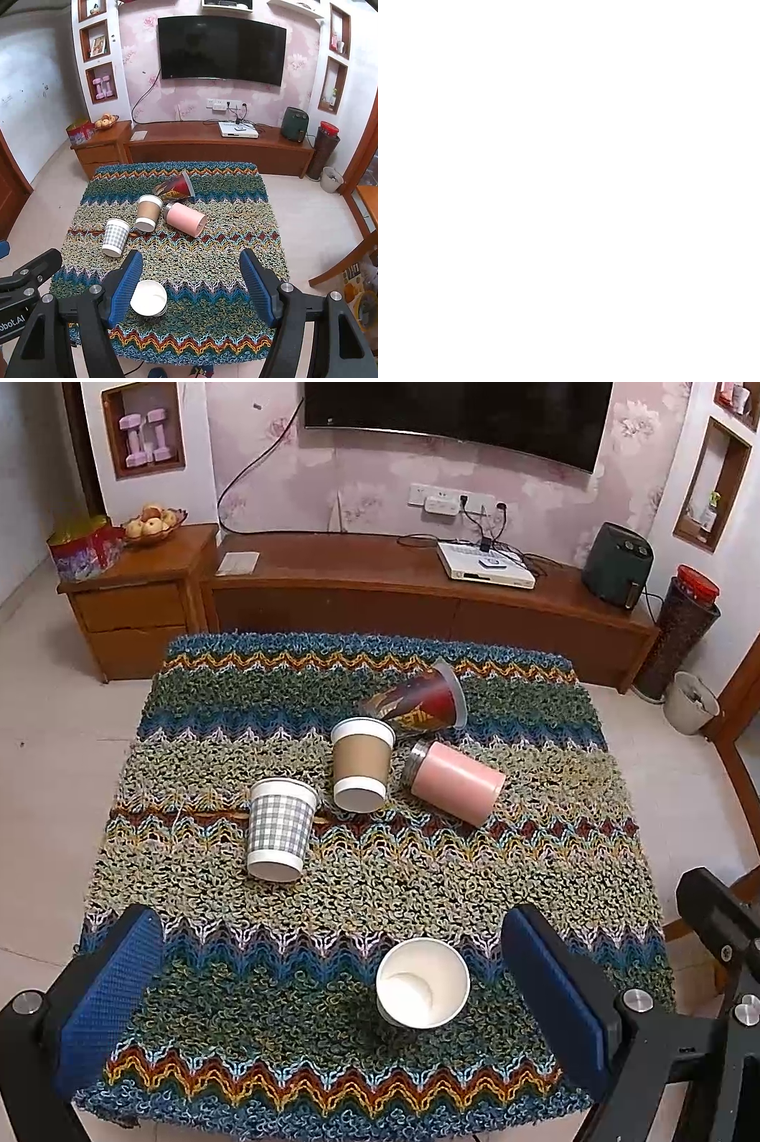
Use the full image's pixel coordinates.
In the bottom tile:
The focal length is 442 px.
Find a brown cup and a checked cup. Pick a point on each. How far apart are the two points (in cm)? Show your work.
Brown cup: pixel (360, 764), depth ≈ 44.4 cm
Checked cup: pixel (278, 829), depth ≈ 40.5 cm
Gap across the image ≈ 10.0 cm
Depth gap = 44.4 - 40.5 = 3.9 cm
Total distance = sqrt(gap across the image^2 + depth gap^2) = sqrt(10.0^2 + 3.9^2) = 10.7 cm
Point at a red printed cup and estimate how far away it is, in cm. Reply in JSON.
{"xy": [418, 700], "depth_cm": 49.5}
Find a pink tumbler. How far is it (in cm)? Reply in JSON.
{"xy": [453, 781], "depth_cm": 44.2}
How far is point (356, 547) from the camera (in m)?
1.47
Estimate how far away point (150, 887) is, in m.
0.43
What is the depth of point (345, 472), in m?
1.32
